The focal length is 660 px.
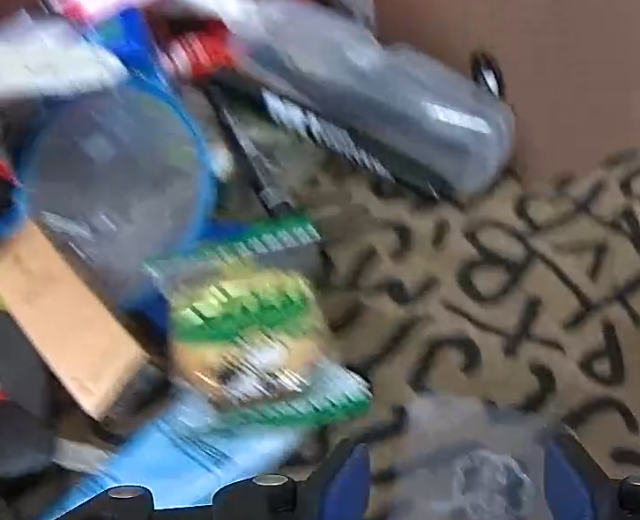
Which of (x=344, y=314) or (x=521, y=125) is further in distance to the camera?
(x=521, y=125)

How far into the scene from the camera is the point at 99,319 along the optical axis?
0.227m

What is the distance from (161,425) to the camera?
209mm

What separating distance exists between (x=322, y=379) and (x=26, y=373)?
0.373ft

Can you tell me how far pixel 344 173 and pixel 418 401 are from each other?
140mm

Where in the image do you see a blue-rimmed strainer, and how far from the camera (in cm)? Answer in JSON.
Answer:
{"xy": [115, 172], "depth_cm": 26.9}

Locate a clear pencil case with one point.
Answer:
(382, 110)

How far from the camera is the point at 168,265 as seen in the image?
23.6 cm

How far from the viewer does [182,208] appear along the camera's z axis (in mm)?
257

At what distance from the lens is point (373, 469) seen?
0.650 feet

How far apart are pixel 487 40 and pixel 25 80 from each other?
0.657ft

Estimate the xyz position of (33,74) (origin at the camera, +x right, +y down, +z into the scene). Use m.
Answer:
(-0.116, -0.072, 0.236)

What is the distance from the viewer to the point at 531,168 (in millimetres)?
294

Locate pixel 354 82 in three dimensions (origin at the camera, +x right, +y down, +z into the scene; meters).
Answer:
(0.014, -0.084, 0.303)

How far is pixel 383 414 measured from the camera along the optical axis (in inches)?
8.41

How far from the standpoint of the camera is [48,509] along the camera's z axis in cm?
20.3

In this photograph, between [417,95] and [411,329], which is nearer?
[411,329]

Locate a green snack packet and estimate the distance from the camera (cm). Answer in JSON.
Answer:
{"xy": [256, 338], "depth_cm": 21.1}

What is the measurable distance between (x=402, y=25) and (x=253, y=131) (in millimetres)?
115

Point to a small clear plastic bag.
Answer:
[477, 489]

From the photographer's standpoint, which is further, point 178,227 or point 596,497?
point 178,227
